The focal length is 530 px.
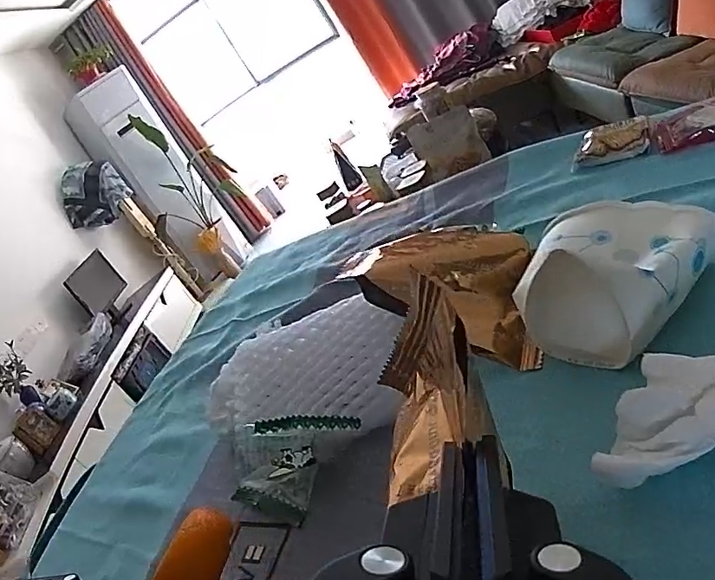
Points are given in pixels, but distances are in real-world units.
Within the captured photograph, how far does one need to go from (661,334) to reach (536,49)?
96.30 inches

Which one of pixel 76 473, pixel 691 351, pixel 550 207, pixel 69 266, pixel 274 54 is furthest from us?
pixel 274 54

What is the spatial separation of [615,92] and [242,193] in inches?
114.13

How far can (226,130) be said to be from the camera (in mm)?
4101

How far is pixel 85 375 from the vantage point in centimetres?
229.8

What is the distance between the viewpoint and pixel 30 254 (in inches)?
99.87

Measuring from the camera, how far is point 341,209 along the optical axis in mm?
1272

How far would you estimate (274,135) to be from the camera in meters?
4.178

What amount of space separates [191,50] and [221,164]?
1.026m

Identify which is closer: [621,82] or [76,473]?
[621,82]

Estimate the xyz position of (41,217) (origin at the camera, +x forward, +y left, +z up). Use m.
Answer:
(2.735, 1.891, 0.446)

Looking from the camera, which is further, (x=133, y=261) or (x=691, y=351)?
(x=133, y=261)

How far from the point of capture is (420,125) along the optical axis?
47.38 inches

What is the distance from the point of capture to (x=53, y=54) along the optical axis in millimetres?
3434

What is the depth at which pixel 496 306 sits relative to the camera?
24.5 centimetres

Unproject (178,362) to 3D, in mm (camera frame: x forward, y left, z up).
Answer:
(498, 176, -67)

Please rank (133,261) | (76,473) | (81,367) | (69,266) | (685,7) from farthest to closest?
1. (133,261)
2. (69,266)
3. (81,367)
4. (76,473)
5. (685,7)

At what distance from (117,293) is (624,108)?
2743mm

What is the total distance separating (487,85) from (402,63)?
1.549 meters

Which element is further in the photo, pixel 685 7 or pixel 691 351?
pixel 685 7

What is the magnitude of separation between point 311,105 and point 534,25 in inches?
79.19

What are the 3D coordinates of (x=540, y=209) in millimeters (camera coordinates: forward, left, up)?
(324, -115, 52)

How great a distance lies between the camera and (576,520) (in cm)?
14.9
